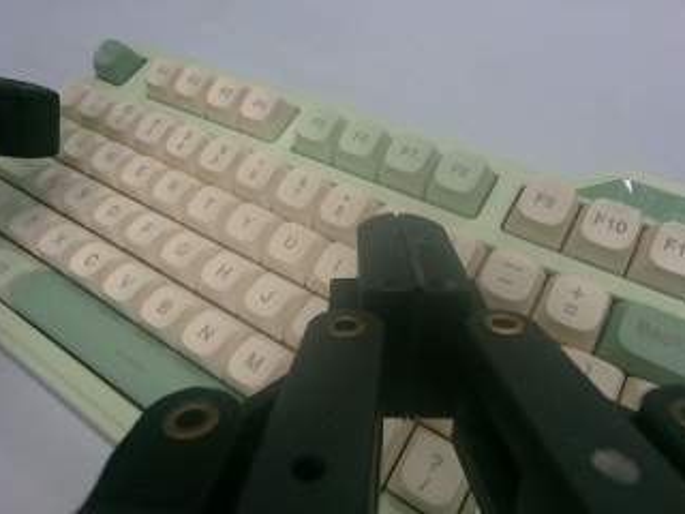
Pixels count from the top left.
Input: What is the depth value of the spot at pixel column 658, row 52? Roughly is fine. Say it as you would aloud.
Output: two hundred seventeen millimetres
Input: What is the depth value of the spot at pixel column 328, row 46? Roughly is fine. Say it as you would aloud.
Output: two hundred sixty-three millimetres
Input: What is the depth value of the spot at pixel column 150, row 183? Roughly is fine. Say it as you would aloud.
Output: one hundred seventy-nine millimetres
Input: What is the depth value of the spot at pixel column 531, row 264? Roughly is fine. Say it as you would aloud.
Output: one hundred twenty-nine millimetres
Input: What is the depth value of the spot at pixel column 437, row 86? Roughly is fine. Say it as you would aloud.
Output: two hundred thirty millimetres
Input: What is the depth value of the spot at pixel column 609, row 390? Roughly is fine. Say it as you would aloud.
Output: one hundred eleven millimetres
